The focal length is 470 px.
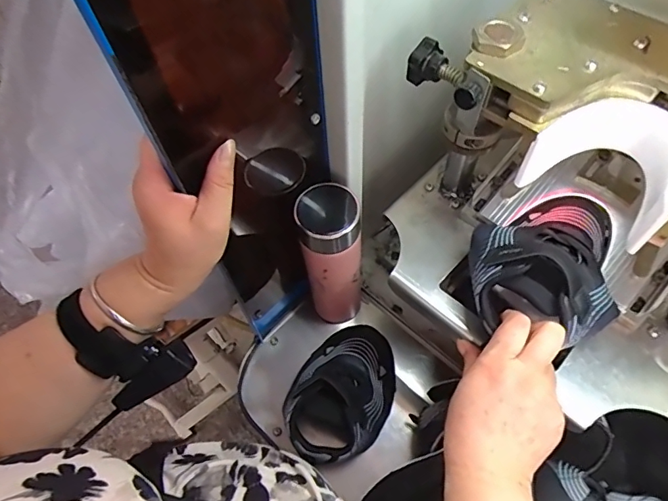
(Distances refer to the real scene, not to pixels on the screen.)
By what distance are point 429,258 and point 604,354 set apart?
174 millimetres

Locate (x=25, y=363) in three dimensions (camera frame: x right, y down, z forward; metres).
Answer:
(-0.232, 0.085, 0.349)

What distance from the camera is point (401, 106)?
0.508 meters

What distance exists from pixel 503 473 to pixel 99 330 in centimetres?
31.6

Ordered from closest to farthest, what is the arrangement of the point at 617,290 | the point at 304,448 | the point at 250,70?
1. the point at 617,290
2. the point at 304,448
3. the point at 250,70

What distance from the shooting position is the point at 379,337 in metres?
0.599

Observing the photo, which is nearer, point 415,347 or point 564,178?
point 564,178

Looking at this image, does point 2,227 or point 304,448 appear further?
point 304,448

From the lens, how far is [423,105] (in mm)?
537

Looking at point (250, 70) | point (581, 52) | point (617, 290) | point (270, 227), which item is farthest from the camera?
point (270, 227)

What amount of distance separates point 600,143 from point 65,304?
448 mm

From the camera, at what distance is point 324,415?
0.510 m

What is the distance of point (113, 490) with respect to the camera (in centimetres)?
24.2

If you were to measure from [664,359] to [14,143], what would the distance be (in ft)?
1.833

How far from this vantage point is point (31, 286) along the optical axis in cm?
35.8

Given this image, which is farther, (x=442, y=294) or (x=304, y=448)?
(x=304, y=448)

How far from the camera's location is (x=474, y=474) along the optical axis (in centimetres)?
33.0

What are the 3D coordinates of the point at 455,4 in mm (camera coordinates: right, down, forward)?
(124, -249, 472)

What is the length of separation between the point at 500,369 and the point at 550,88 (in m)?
0.209

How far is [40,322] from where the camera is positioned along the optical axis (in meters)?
0.365

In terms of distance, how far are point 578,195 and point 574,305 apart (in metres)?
0.137

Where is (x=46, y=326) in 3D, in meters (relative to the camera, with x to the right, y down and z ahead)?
(-0.223, 0.059, 0.359)

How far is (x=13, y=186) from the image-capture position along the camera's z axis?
35.5 centimetres
